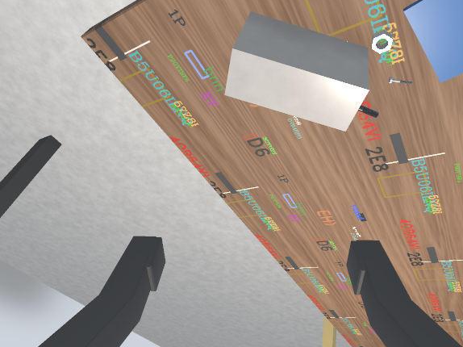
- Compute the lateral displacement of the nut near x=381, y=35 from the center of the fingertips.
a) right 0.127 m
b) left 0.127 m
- a
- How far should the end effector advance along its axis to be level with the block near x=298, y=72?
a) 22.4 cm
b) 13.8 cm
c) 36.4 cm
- a
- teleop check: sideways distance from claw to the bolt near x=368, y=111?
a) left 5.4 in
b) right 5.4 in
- b
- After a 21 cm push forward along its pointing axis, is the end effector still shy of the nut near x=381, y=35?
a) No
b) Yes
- b
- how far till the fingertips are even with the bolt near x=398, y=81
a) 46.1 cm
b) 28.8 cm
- b
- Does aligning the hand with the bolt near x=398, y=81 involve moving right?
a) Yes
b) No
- a
